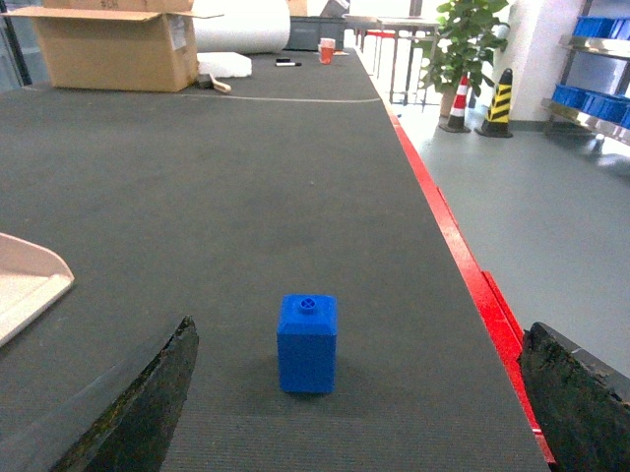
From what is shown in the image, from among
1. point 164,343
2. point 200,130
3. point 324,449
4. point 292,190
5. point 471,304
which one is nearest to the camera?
point 164,343

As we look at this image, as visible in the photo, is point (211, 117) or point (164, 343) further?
point (211, 117)

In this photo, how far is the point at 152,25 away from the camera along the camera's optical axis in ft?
4.25

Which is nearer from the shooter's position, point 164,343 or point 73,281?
point 164,343

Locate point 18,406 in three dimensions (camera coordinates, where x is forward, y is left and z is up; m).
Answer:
(0.314, 0.243, -0.131)

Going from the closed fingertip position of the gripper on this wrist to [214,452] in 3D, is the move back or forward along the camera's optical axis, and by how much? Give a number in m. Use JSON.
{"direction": "forward", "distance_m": 0.186}

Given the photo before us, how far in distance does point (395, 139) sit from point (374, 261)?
576 millimetres

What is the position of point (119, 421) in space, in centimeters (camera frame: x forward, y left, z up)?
(6.9, 3.6, -3.1)

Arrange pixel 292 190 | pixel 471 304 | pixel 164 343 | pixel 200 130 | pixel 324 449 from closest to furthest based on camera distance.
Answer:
pixel 164 343, pixel 324 449, pixel 471 304, pixel 292 190, pixel 200 130

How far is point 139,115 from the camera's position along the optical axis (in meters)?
1.13

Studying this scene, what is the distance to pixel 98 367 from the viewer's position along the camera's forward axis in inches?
13.73

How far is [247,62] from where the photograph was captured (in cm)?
172.4

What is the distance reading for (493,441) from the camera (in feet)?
0.99

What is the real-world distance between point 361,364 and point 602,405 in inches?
11.79

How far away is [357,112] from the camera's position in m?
1.22

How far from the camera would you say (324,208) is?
2.148 ft

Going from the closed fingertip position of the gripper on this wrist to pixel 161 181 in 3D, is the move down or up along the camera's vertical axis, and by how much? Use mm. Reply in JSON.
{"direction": "up", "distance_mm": 140}

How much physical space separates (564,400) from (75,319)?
1.450ft

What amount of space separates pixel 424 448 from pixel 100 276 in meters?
0.40

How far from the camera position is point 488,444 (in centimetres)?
29.8

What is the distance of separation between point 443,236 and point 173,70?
1.22 m

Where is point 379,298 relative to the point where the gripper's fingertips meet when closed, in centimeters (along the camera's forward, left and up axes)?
(34.8, -5.6, -4.0)

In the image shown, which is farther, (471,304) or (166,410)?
(471,304)

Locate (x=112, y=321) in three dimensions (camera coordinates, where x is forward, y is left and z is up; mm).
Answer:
(400, 214, -79)

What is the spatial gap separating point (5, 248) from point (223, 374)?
31.4 centimetres

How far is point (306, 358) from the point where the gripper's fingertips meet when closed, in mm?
221

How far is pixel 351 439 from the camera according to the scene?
298mm
